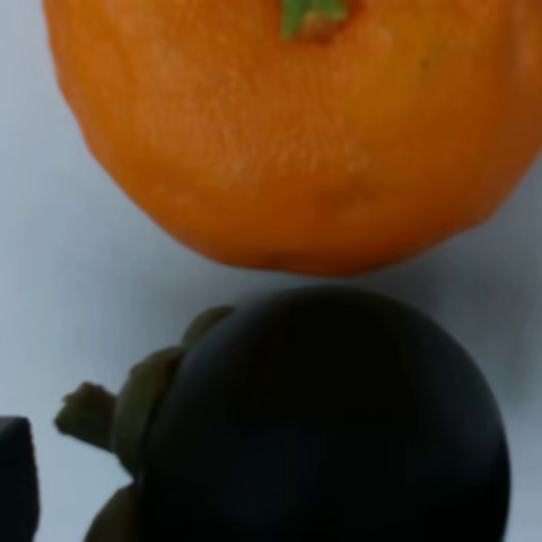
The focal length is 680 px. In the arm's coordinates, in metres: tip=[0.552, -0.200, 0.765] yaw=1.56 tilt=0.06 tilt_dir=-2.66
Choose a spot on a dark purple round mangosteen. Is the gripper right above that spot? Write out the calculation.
Dark purple round mangosteen: at (323, 417)
Spot straight below the gripper: (294, 368)
Offset right in the image ≈ 0.003 m
Offset up in the image ≈ 0.019 m (measured in the arm's xy plane; from this camera angle, the point appears below the landing spot)
Image right, in the arm's axes = (cos(yaw), sin(yaw)) = (cos(1.56), sin(1.56)) = (0.011, 1.000)
Image up, in the arm's axes = (-sin(yaw), cos(yaw)) = (-1.000, 0.011)
Move = offset right × image right + offset up × image up = 0.003 × (0.011, 1.000) + 0.019 × (-1.000, 0.011) = (-0.019, 0.003) m
New position = tip + move = (0.552, -0.200) + (-0.019, 0.003) = (0.533, -0.197) m
Distance to move = √((-0.019)² + 0.003²) = 0.019 m
Lined up (within 0.02 m)? 0.019 < 0.02, so yes
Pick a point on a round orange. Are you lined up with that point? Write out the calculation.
Round orange: at (307, 124)
Spot straight below the gripper: (294, 368)
Offset right in the image ≈ 0.000 m
Offset up in the image ≈ 0.058 m
Image right, in the arm's axes = (cos(yaw), sin(yaw)) = (cos(1.56), sin(1.56)) = (0.011, 1.000)
Image up, in the arm's axes = (-sin(yaw), cos(yaw)) = (-1.000, 0.011)
Move = offset right × image right + offset up × image up = 0.000 × (0.011, 1.000) + 0.058 × (-1.000, 0.011) = (-0.058, 0.001) m
New position = tip + move = (0.552, -0.200) + (-0.058, 0.001) = (0.494, -0.199) m
Distance to move = √((-0.058)² + 0.001²) = 0.058 m
Lined up (within 0.02 m)? 0.058 ≥ 0.02, so no
